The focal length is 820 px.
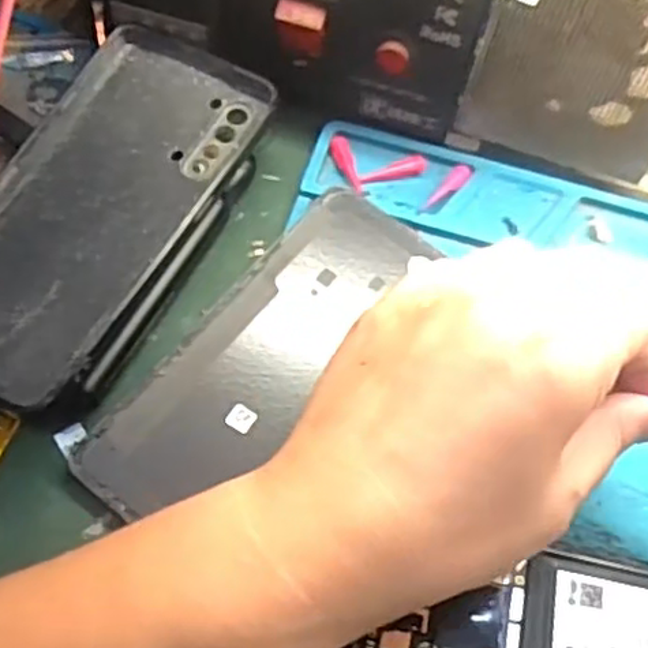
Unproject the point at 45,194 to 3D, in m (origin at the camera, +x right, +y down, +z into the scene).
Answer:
(-0.105, -0.048, 0.308)

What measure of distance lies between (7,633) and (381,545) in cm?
9.2

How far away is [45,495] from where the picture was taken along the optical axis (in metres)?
0.270

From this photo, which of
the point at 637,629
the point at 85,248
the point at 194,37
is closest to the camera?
the point at 637,629

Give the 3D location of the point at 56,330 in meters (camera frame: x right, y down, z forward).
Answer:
(-0.094, 0.003, 0.282)

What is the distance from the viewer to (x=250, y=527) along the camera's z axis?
203 mm

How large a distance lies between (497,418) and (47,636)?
120mm

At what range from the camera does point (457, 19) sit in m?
0.303

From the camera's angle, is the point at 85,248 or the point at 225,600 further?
the point at 85,248

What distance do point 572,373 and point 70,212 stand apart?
7.53 inches

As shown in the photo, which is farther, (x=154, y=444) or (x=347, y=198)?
(x=347, y=198)

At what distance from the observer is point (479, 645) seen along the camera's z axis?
9.88 inches

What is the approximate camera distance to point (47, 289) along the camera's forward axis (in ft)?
0.945

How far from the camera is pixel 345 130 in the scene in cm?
35.4

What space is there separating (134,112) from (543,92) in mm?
161

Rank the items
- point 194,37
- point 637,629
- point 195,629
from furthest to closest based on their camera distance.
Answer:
point 194,37 → point 637,629 → point 195,629

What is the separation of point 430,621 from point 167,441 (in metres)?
0.106

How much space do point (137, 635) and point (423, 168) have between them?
231mm

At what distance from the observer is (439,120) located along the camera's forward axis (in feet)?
1.132

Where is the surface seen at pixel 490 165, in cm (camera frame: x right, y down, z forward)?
(6.8, -6.4, 35.3)

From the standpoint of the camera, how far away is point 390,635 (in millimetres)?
250

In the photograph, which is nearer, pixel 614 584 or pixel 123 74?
pixel 614 584

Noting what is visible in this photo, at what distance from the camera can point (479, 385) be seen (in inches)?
8.06
